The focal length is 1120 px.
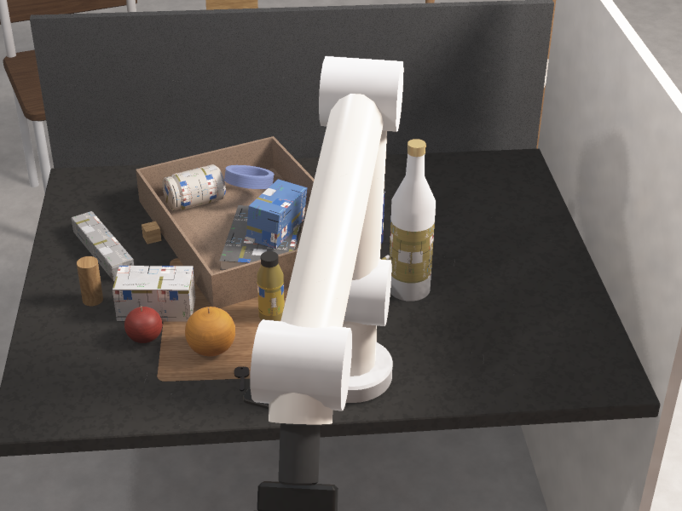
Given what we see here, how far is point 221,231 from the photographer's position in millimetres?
2178

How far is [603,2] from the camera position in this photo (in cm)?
198.3

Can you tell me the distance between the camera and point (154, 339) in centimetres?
189.5

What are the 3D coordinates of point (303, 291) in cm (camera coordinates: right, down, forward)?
(-4.6, 4.5, 140.0)

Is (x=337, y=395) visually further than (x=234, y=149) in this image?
No

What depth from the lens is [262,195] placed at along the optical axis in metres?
2.095

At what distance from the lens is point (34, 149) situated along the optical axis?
3.847m

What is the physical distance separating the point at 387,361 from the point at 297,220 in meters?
0.434

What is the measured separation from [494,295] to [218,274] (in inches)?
19.56

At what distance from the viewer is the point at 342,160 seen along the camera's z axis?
150.8 cm

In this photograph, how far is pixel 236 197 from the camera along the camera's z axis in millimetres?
2279

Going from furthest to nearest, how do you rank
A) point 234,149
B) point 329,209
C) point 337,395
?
point 234,149
point 329,209
point 337,395

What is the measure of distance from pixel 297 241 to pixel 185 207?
0.244 m

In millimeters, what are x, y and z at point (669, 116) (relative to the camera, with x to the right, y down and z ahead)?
(496, -210, 1693)

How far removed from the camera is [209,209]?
224.2cm

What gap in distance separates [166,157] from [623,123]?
1043 mm

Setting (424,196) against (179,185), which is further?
(179,185)
